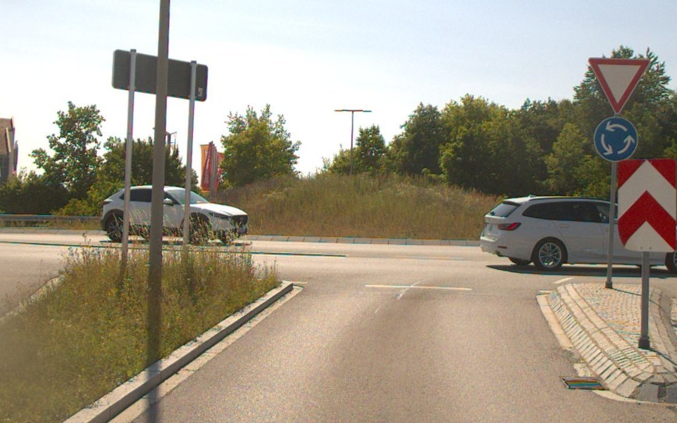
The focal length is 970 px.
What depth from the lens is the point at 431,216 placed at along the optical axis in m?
35.6

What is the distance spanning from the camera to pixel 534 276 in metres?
17.4

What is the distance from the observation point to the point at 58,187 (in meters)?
72.1

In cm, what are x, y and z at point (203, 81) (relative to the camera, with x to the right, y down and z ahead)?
(-195, -179, 1393)

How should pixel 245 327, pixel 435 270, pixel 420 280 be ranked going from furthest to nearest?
pixel 435 270
pixel 420 280
pixel 245 327

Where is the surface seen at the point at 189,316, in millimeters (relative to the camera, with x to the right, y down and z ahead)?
(-1449, 971, 9477)

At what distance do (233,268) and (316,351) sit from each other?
11.4 feet

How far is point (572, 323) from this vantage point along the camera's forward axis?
10.8 metres

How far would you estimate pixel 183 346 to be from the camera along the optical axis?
874cm

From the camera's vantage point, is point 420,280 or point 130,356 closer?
point 130,356

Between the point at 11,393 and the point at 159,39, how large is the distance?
6679 mm

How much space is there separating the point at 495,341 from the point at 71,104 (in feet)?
226

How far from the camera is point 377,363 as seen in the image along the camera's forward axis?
8427 millimetres

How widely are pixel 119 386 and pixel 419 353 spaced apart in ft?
9.45

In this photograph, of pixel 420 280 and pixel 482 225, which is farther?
pixel 482 225

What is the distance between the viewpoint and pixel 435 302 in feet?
41.9

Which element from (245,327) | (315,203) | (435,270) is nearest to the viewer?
(245,327)

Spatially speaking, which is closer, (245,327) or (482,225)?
(245,327)

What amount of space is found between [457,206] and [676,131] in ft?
149

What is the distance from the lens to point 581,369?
8271 mm

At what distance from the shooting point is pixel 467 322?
11.0 meters

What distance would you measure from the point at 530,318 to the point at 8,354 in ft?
21.2

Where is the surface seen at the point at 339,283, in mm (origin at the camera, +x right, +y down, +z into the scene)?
(5, 1049, 14933)
